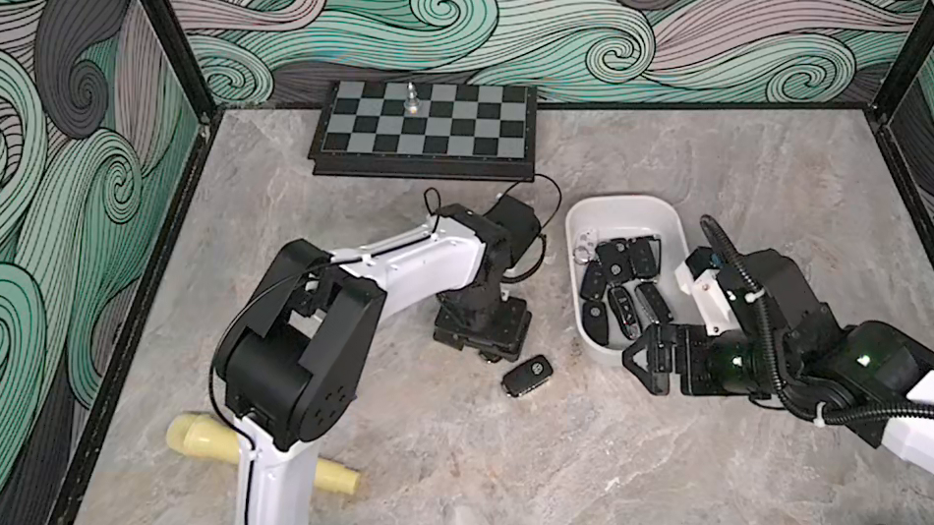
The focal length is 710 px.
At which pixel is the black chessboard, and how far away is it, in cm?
(366, 129), 115.9 cm
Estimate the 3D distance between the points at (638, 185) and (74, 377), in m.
0.829
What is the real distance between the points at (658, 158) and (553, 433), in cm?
48.0
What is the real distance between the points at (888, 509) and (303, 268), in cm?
72.4
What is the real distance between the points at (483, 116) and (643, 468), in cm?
58.3
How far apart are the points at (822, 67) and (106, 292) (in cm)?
117.3
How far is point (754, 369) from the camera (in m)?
0.630
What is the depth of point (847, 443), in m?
0.869
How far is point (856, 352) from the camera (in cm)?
54.5
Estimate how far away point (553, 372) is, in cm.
92.2
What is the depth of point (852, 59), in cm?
121.4
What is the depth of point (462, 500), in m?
0.828
